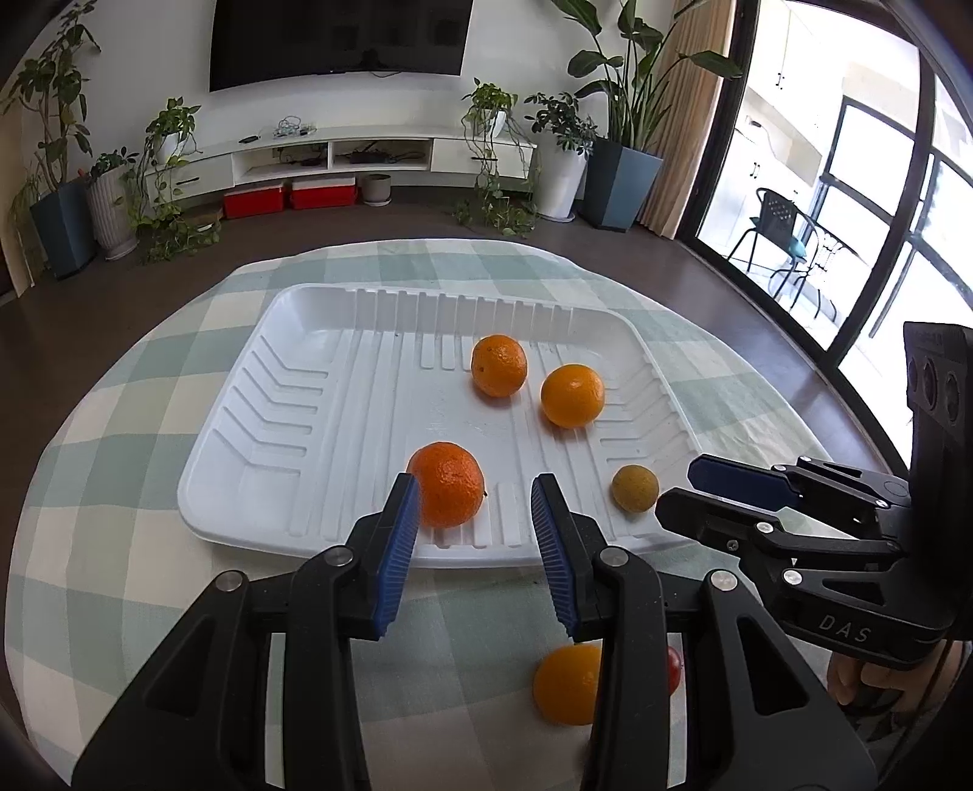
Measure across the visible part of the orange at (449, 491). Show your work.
Physical size ≈ 3.7 cm
Edge pixels: (436, 442), (458, 524)
Size in the image = √((458 − 436)² + (524 − 442)²) = 85 px
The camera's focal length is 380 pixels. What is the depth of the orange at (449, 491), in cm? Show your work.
Depth = focal length × physical size ÷ size in the image = 380 × 3.7 ÷ 85 = 16.5 cm
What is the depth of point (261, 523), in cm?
15.5
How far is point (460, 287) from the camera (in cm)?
33.6
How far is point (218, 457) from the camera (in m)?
0.153
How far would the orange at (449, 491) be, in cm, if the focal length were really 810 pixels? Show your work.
Depth = focal length × physical size ÷ size in the image = 810 × 3.7 ÷ 85 = 35.3 cm
